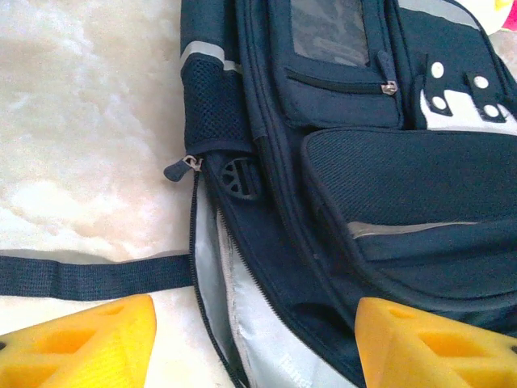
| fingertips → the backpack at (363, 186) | 13.0 cm |
